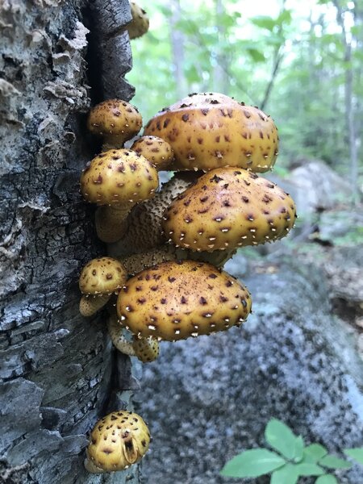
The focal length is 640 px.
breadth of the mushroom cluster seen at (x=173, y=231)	12.2 centimeters.
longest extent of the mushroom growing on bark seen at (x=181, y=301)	7.8 centimeters.
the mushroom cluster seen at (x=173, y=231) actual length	23.7 centimeters.
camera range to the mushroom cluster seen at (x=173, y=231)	39.2 centimeters.
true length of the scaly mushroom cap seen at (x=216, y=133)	8.4 centimeters.
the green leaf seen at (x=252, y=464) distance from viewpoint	52.8 centimeters.
